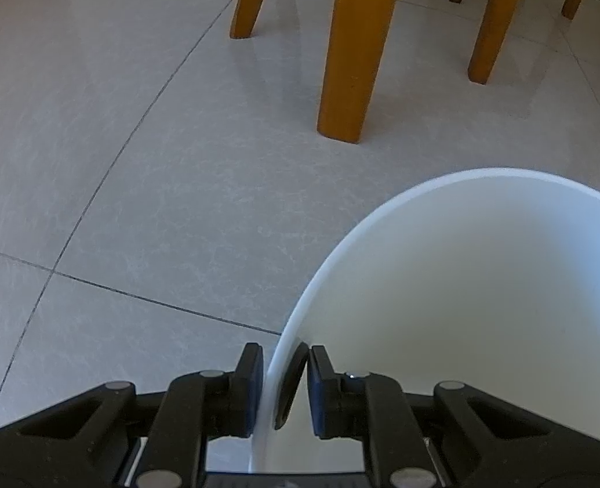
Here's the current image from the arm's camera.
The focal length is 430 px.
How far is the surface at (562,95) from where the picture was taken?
The distance between the lens and the surface at (562,95) is 0.682 metres.
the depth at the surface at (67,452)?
The distance between the lens and the surface at (67,452) is 0.062 metres.
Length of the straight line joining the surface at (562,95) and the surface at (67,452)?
The surface at (562,95) and the surface at (67,452) sit about 0.886 metres from each other.
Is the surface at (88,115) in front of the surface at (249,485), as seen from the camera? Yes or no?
no
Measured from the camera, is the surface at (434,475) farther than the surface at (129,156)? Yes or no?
no
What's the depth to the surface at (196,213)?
The z-distance from the camera to the surface at (196,213) is 0.470 metres.
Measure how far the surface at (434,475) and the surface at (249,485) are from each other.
The estimated distance from the surface at (249,485) to the surface at (434,475) is 0.031 metres.
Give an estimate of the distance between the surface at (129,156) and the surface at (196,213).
The vector from the surface at (129,156) to the surface at (196,213) has a length of 0.132 metres.
